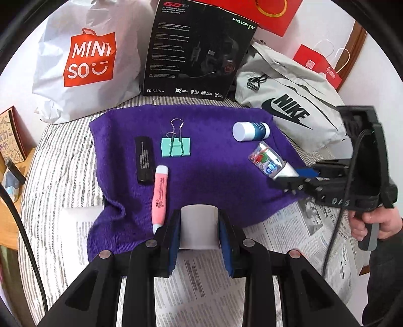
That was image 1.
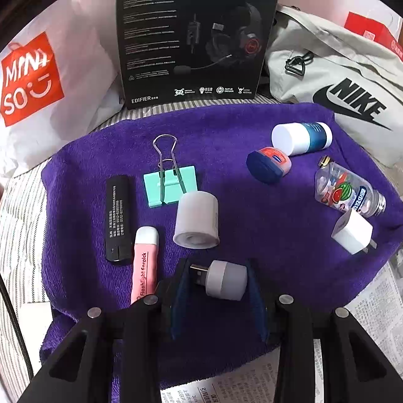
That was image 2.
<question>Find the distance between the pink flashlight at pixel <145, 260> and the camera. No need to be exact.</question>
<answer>~115 mm</answer>
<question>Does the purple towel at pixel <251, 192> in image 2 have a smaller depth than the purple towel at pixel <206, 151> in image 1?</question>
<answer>yes</answer>
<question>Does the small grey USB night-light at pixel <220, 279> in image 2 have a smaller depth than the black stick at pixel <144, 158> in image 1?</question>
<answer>yes</answer>
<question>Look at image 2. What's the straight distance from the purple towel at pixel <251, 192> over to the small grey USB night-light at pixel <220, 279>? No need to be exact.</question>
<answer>~88 mm</answer>
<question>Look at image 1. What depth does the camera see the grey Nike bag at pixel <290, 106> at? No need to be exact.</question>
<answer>~307 mm</answer>
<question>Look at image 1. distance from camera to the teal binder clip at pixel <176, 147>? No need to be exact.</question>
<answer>~220 mm</answer>
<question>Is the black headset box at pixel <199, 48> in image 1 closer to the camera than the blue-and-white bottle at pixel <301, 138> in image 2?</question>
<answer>no</answer>
